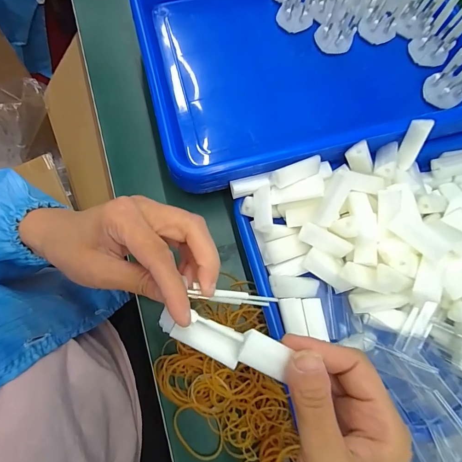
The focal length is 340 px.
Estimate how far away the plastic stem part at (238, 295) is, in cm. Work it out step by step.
Edge pixels: (187, 290), (276, 303)
Actual size ≈ 6.1 cm
Size in pixels = √((276 − 187)² + (303 − 290)²) = 90 px
Distance from the camera = focal length × actual size ÷ size in pixels = 340 × 6.1 ÷ 90 = 23.0 cm
